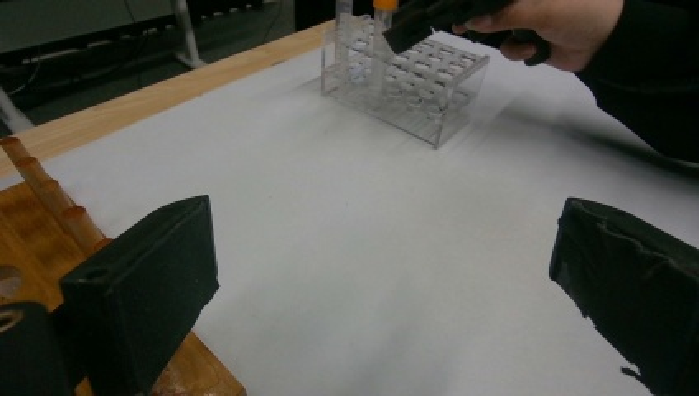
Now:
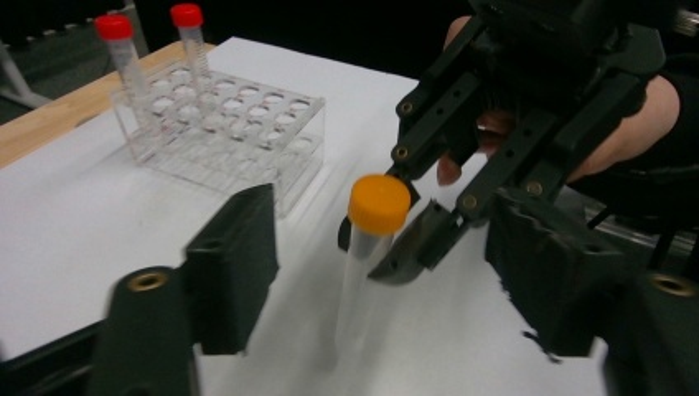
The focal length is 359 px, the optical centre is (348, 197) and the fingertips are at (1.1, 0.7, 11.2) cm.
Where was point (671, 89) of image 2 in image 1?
out of view
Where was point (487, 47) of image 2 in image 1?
out of view
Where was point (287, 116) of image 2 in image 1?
[457, 66]
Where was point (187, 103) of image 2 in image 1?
[376, 47]
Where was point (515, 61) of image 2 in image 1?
out of view
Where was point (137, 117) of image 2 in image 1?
[336, 55]
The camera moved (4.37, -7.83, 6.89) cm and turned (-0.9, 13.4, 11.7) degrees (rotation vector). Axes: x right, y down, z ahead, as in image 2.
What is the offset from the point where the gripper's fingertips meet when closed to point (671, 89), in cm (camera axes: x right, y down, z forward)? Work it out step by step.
Same point in image 1: out of view, so can't triangulate
Depth ≈ 18.9 cm
Right of the camera ≈ 17.2 cm
Down from the camera ≈ -5.8 cm
Offset = (right, down, depth) - fingertips = (17.2, -5.8, 18.9) - (1.1, 0.7, 11.2) = (16.1, -6.5, 7.7) cm
Would closing now pinch that exact spot? no
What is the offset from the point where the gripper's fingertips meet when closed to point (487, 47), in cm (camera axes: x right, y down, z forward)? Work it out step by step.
Same point in image 1: out of view, so can't triangulate
Depth ≈ 15.2 cm
Right of the camera = (x - centre x) × depth / focal length = (487 - 348) × 15.2 / 359 = 5.9 cm
Down from the camera = (y - centre y) × depth / focal length = (47 - 197) × 15.2 / 359 = -6.4 cm
Offset = (right, down, depth) - fingertips = (5.9, -6.4, 15.2) - (1.1, 0.7, 11.2) = (4.8, -7.1, 4.0) cm
Would closing now pinch that exact spot? no
